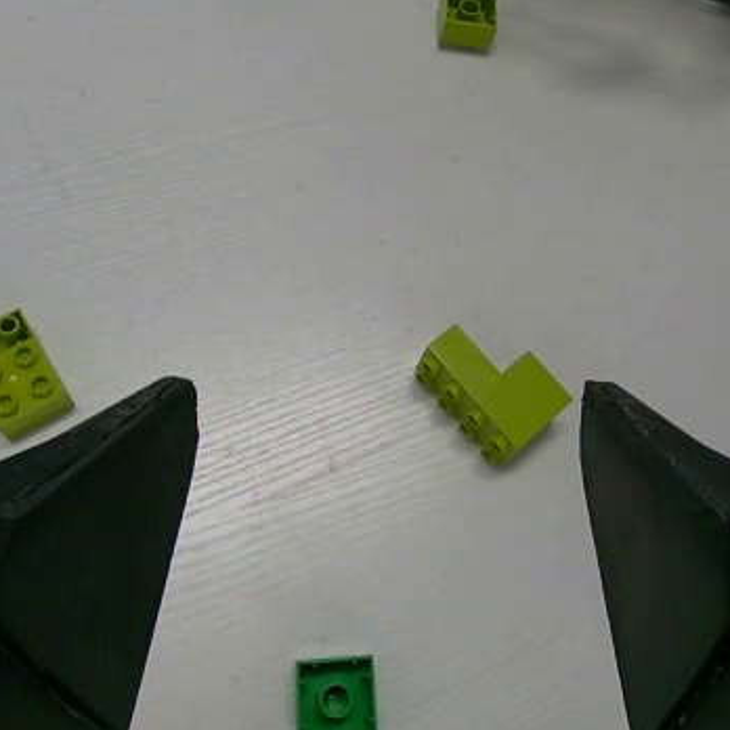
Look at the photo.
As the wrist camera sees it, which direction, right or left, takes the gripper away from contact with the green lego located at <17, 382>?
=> right
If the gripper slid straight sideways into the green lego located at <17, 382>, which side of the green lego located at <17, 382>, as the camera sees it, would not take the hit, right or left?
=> left
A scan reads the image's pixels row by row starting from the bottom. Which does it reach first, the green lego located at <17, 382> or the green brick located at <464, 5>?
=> the green lego
